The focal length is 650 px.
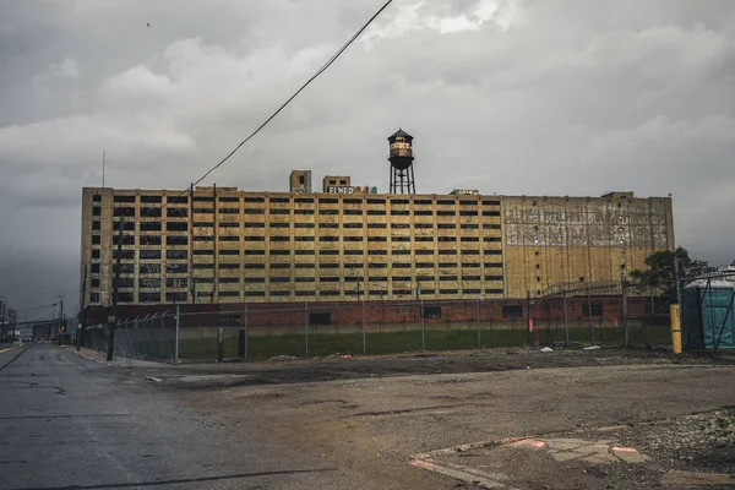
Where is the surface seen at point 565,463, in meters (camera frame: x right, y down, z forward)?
(2.14, 2.36, 7.00)

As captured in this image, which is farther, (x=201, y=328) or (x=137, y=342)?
(x=201, y=328)

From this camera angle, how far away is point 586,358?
2262cm

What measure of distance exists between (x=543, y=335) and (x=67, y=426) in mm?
42750

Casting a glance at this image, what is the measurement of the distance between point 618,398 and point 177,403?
27.9 ft

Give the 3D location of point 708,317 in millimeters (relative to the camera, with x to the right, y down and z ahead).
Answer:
(12968, 2771, 24656)

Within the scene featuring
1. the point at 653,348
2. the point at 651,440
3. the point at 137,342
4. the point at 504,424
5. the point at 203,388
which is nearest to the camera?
the point at 651,440

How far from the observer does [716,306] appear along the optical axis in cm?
2459

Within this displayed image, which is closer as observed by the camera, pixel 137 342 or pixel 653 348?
pixel 653 348

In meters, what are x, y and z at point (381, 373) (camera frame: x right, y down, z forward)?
(0.41, 3.75, 19.00)

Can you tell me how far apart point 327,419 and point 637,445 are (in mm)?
4729

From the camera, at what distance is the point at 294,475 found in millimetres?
6656

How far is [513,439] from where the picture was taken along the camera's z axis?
8.41 meters

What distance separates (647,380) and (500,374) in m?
3.97

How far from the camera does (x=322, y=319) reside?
6481cm

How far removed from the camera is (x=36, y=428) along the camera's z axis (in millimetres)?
9805

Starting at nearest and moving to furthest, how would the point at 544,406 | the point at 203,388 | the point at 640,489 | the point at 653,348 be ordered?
the point at 640,489
the point at 544,406
the point at 203,388
the point at 653,348

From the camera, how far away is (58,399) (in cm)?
1380

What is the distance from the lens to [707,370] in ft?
57.9

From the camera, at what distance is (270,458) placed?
295 inches

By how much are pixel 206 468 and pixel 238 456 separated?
69cm

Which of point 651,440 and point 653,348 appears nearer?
point 651,440

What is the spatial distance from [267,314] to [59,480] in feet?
204
